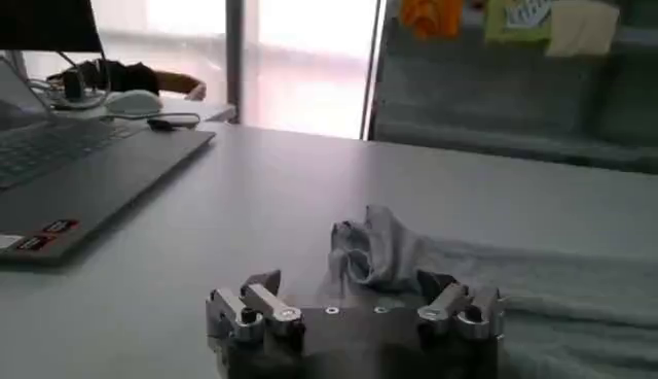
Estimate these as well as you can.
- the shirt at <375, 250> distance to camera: 0.259 metres
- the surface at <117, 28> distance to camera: 1.727 metres
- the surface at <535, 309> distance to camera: 0.233 metres
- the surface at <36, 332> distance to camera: 0.180 metres
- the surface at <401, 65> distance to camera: 1.429 metres
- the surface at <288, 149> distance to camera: 0.534 metres
